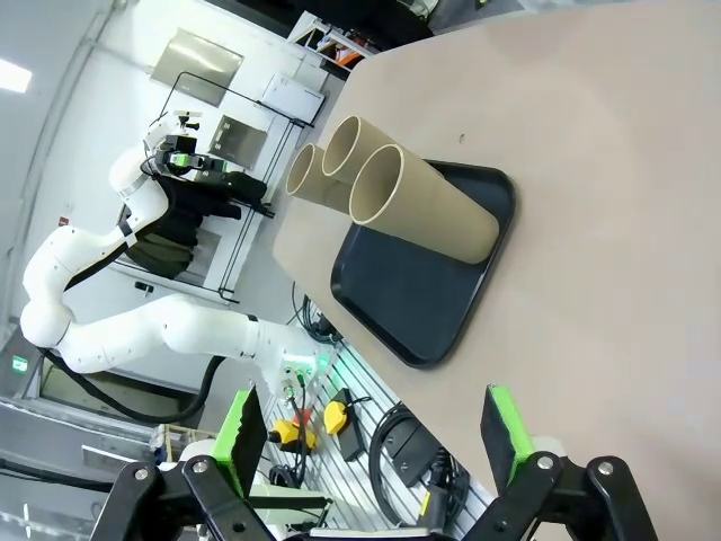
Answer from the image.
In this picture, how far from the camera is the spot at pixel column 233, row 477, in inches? 4.0 in
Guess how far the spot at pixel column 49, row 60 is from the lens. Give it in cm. 217.0 cm
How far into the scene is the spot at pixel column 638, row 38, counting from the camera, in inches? 13.0 in
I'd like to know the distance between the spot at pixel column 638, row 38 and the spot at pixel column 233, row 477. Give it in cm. 53.6 cm
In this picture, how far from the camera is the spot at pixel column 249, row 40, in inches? 138.6 in
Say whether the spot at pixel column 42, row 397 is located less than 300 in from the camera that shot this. yes
